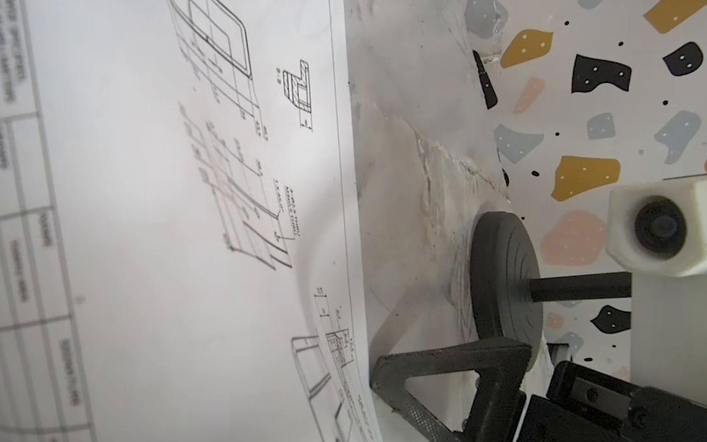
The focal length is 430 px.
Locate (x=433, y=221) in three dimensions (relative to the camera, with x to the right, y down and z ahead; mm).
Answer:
(44, 2, 274)

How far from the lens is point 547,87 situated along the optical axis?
44.1 centimetres

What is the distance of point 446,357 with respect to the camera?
0.673ft

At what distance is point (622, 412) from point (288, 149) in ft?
0.544

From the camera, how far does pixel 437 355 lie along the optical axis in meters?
0.204

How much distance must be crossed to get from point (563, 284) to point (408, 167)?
0.523 feet

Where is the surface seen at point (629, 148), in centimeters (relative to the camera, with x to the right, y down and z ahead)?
(23.0, -5.6, 43.9)

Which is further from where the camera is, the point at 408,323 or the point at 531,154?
the point at 531,154

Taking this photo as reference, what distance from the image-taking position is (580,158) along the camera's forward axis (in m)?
0.454

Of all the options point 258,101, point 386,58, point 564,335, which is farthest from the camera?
point 564,335

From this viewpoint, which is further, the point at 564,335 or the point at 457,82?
the point at 564,335

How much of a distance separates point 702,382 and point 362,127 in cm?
15.6

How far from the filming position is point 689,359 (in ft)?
0.588

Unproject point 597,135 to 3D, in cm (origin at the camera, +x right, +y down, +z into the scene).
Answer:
(20.7, -6.7, 44.3)

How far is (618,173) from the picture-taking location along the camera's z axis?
0.449 meters

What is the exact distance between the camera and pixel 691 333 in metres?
0.179

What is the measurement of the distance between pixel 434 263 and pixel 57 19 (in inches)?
8.84

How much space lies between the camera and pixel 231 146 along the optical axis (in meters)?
0.142

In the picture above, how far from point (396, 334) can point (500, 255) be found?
0.437 feet

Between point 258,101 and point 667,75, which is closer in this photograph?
point 258,101

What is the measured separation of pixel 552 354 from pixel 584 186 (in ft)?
0.560

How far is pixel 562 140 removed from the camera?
17.87 inches

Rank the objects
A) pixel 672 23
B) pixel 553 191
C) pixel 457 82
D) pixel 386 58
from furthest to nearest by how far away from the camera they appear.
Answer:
pixel 553 191 > pixel 672 23 > pixel 457 82 > pixel 386 58
